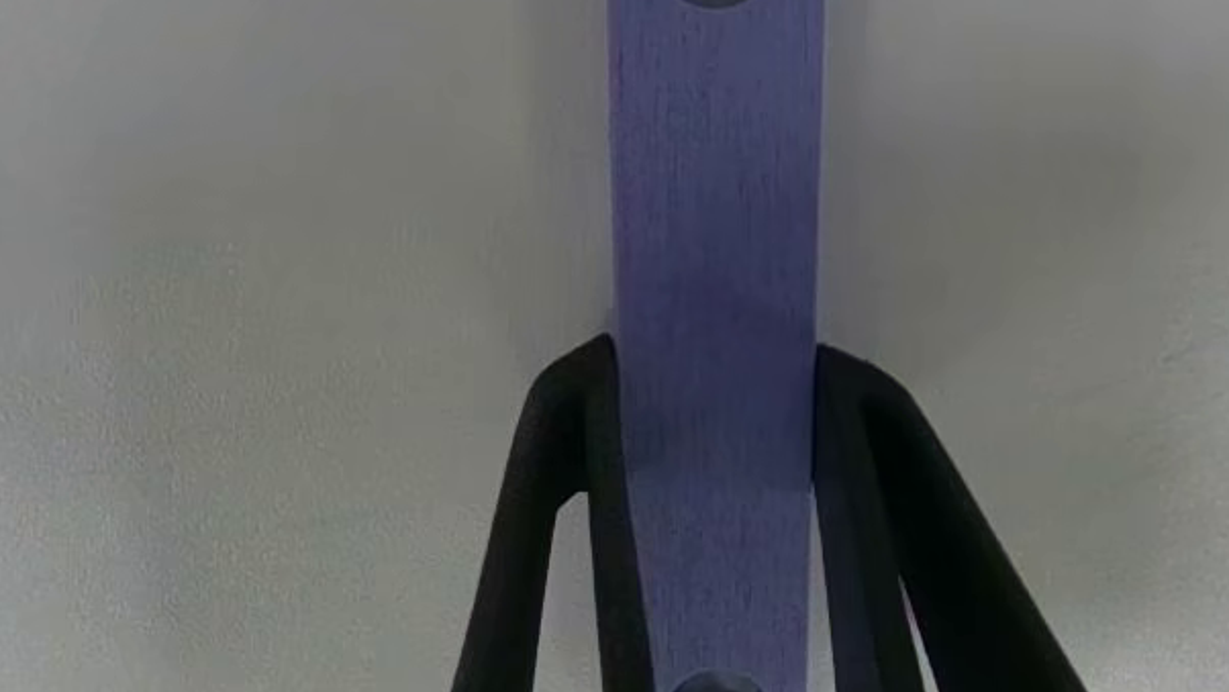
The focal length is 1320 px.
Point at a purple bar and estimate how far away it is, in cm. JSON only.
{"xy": [715, 129], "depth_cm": 10.5}
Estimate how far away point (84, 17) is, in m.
0.113
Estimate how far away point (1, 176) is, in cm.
11.7
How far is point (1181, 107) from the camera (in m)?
0.120
